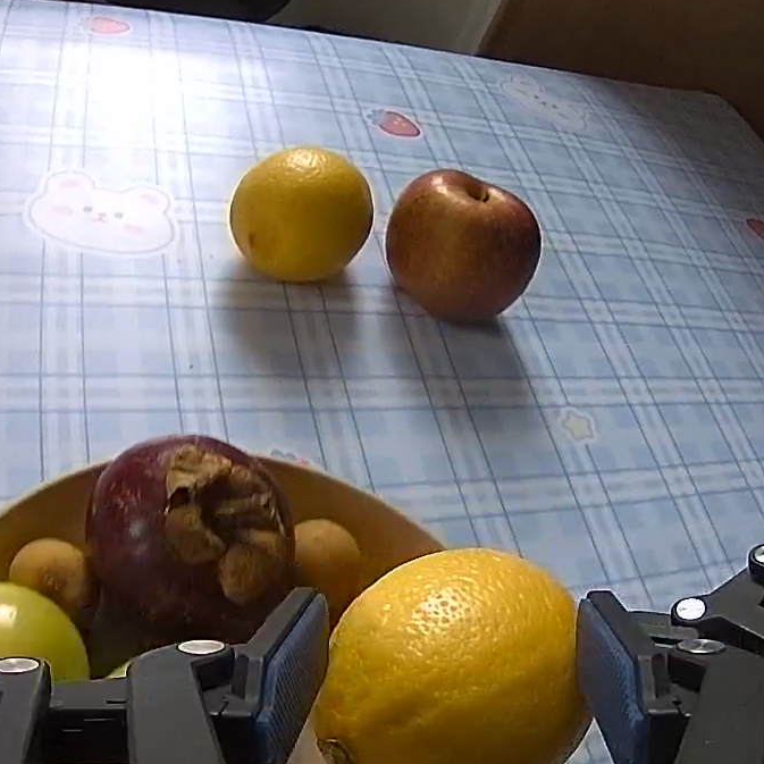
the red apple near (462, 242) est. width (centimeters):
6
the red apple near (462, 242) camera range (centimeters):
33
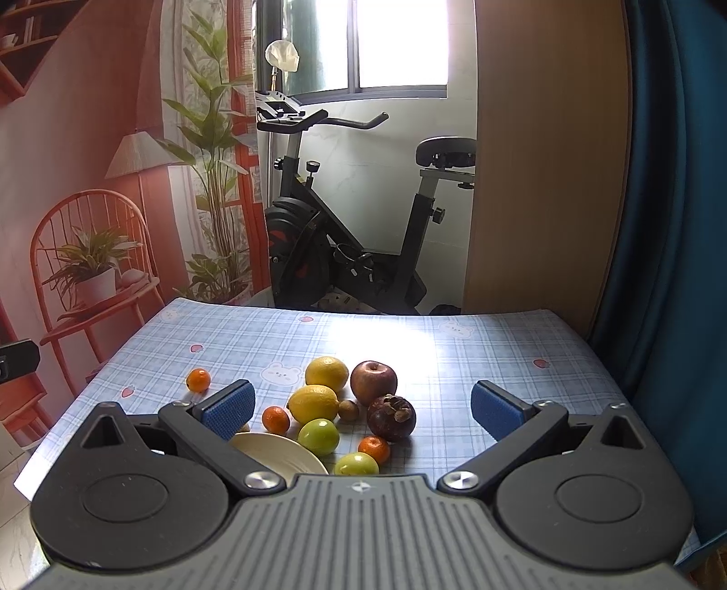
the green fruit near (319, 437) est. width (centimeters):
4
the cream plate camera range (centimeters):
35
